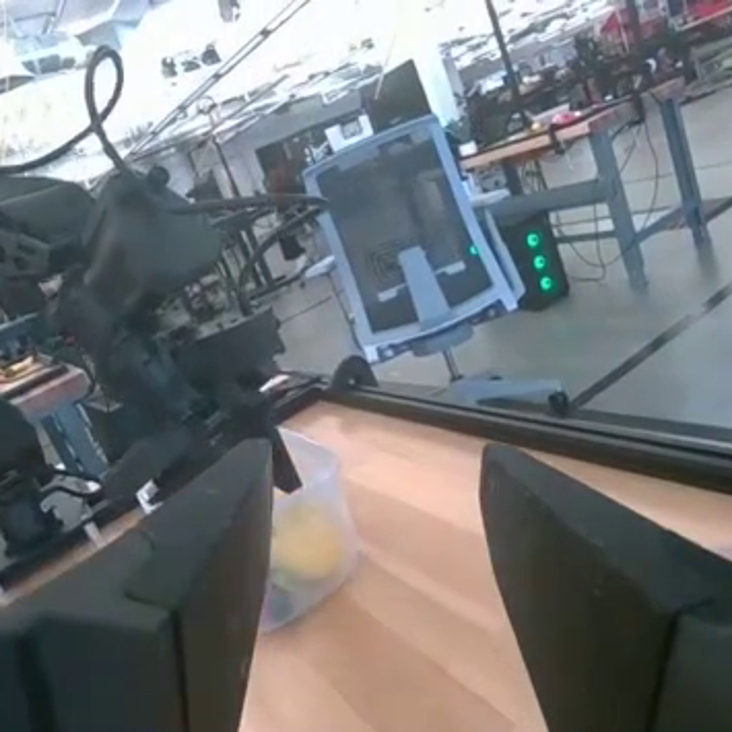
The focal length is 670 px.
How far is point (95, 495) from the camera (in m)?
0.768
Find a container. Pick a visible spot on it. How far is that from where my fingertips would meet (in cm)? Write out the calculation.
Where the fingertips would meet: at (384, 478), depth ≈ 10.9 cm
Container: at (314, 539), depth ≈ 43.9 cm
Ahead = object depth − fingertip depth = 43.9 − 10.9 = 33.0 cm
Right of the fingertips ≈ -1.4 cm
Down from the fingertips ≈ 9.6 cm
Distance = √(ahead² + right² + down²) = √(33.0² + (-1.4)² + 9.6²) = 34.4 cm
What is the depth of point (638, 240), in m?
3.546
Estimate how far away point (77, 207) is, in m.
0.460
